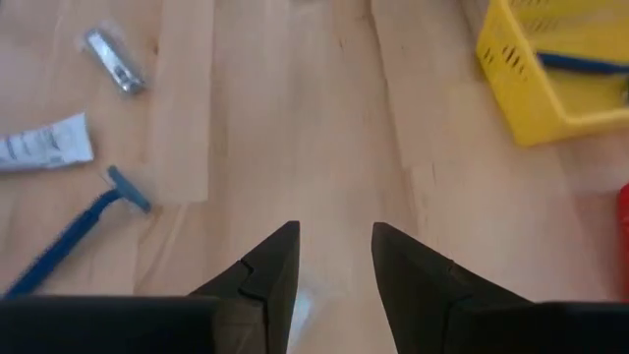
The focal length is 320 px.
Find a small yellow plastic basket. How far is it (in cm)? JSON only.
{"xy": [544, 96], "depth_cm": 18.2}
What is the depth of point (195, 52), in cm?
26.5
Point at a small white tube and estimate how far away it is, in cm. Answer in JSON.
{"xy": [53, 147], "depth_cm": 22.3}
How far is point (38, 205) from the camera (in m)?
0.223
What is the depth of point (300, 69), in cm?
25.7
